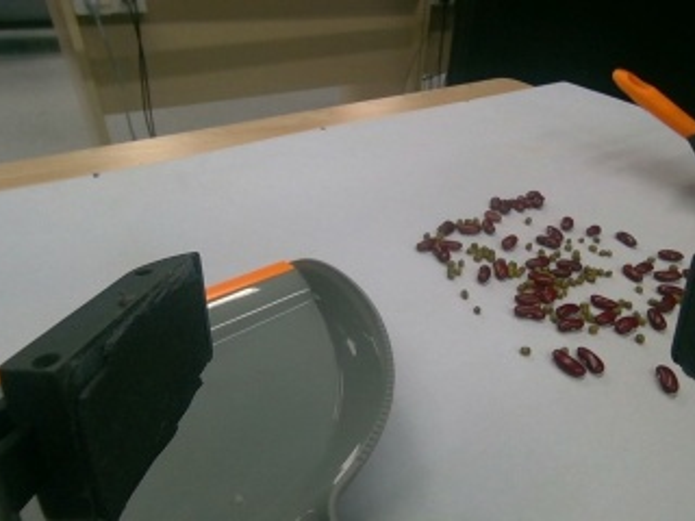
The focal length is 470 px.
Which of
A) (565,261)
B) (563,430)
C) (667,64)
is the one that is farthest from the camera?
(667,64)

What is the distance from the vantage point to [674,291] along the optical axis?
0.264m

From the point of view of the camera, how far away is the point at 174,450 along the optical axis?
183 millimetres

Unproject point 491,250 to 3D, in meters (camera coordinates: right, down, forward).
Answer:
(0.093, -0.006, 0.296)

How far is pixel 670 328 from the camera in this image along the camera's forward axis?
0.242 meters

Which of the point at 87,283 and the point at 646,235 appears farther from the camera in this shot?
the point at 646,235

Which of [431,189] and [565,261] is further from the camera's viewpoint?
[431,189]

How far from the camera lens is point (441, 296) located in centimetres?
26.2

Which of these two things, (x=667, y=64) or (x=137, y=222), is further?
(x=667, y=64)

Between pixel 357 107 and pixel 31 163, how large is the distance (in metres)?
0.334

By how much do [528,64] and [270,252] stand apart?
1.140 m

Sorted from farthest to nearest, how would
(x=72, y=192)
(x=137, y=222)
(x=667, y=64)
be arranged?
(x=667, y=64) > (x=72, y=192) > (x=137, y=222)

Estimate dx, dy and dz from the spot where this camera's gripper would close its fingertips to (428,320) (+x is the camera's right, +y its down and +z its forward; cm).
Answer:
(2.3, 2.5, 13.5)

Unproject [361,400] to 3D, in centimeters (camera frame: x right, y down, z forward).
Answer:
(0.6, 5.5, 18.4)

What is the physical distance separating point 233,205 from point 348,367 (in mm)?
173

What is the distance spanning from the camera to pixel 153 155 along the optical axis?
1.428ft

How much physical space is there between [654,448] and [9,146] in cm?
240.3

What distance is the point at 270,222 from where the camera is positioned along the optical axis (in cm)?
32.1

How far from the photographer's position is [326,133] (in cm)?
45.5

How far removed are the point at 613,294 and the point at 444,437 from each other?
150 mm

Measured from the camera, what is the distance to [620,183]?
0.387m

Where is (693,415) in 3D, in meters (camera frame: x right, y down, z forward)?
(0.156, 0.070, 0.197)

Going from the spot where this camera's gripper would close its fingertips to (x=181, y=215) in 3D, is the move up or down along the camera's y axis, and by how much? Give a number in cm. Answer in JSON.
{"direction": "up", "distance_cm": 3.6}

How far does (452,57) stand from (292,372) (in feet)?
5.029

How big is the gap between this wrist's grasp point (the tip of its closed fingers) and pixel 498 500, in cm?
10.6

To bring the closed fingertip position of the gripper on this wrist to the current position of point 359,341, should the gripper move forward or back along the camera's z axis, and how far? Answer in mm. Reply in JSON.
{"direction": "forward", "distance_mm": 99}

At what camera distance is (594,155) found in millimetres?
436
